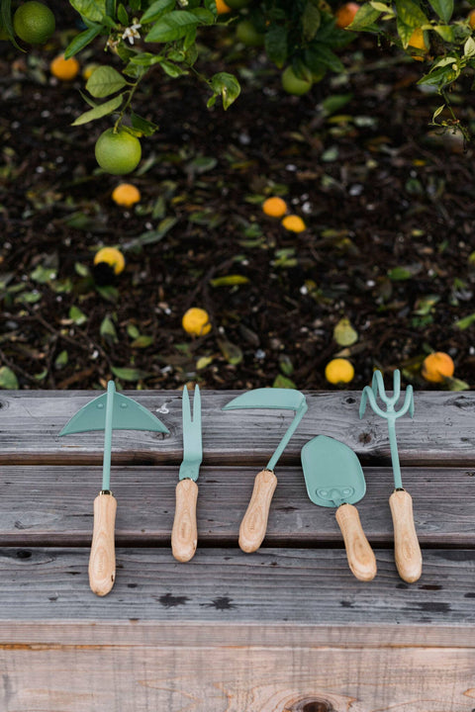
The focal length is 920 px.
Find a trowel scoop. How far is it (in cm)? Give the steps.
Position in the image: (341, 494)
Endpoints: (318, 435), (370, 579)
Size in pixels = √((370 − 318)² + (579 − 435)²) = 153 px
Physical size ≈ 19.0 cm
Depth = focal length × physical size / size in pixels = 920 × 19.0 / 153 = 114.2 cm
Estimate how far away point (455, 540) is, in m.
1.115
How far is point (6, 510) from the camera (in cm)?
113.9
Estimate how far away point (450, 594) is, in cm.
105.8
